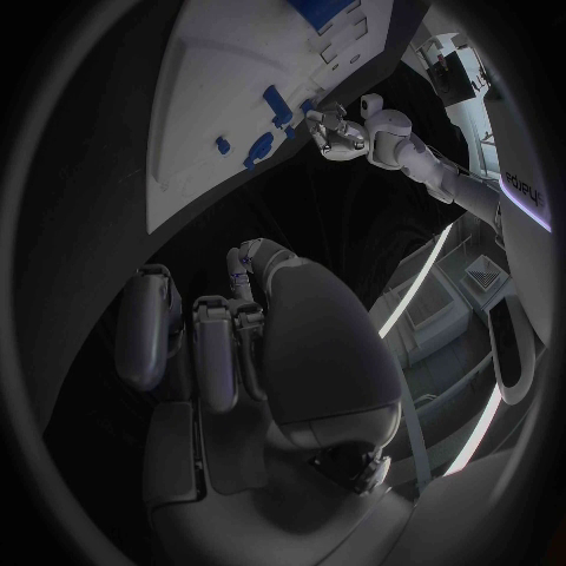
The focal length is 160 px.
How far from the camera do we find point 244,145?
22.4cm

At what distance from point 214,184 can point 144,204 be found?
15.4 cm

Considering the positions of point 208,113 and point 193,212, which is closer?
point 208,113

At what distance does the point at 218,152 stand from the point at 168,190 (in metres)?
0.073

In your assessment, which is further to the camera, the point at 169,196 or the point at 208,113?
the point at 169,196

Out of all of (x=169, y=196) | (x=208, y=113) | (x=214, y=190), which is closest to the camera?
(x=208, y=113)

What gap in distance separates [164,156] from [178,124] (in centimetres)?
2.5

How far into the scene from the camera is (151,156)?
9.2 centimetres

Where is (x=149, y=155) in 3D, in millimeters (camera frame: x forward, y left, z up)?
(92, 109, 87)

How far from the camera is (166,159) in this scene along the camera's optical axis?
0.320 ft

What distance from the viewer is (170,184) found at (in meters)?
0.150

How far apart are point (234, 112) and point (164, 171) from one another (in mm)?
81

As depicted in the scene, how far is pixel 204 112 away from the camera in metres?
0.091

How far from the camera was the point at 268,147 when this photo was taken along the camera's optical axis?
0.283 metres

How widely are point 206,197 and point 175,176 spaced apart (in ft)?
0.574

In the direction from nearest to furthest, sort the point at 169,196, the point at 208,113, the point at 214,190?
the point at 208,113 < the point at 169,196 < the point at 214,190

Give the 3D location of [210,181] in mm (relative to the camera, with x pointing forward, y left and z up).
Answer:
(243, 118, 142)

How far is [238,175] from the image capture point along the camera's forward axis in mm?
363

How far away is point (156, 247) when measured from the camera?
0.252 metres

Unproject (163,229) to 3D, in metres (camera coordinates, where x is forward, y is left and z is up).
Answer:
(0.233, 0.203, 0.075)

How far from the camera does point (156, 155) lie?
9.0 cm

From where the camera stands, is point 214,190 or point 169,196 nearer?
point 169,196

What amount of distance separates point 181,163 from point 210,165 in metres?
0.092
